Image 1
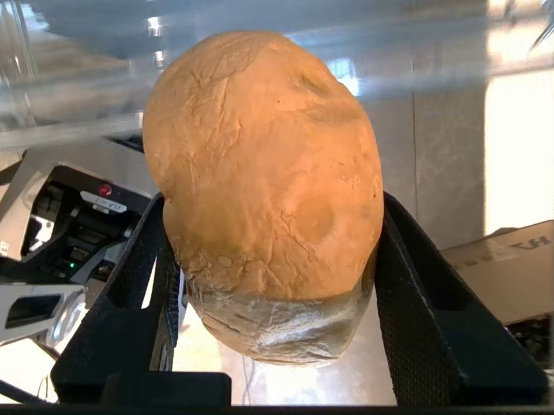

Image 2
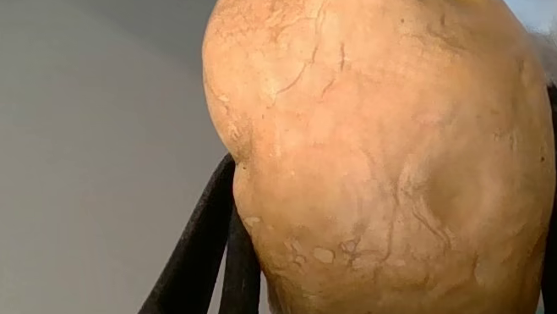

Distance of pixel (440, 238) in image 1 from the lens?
1181 mm
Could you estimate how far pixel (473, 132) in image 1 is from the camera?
1086 mm
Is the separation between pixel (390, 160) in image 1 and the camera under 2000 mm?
yep
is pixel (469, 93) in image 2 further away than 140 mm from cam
nope
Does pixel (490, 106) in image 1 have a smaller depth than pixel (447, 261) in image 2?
nope
